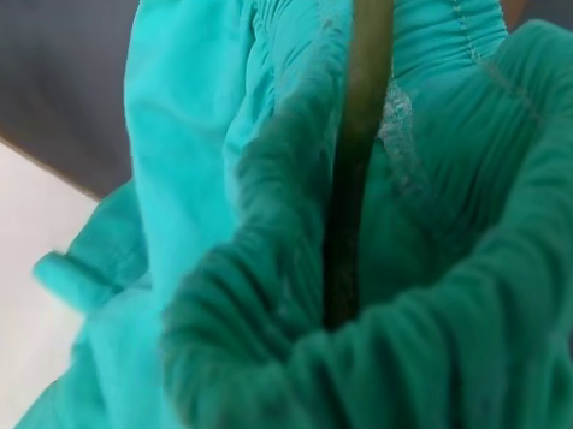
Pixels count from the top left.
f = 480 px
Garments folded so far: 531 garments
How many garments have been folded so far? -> 531 garments
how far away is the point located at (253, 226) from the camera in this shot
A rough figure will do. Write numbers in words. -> Eighty-six millimetres.
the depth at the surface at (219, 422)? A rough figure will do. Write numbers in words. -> Sixty-five millimetres.
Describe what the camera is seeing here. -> A close-up view shows bunched-up teal-green fabric with gathered, elastic-looking edges. A dark, narrow strip runs down into the opening of the cloth. Behind it are a dark grey area and a pale surface on the left.
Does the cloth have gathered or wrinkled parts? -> Yes, it does.
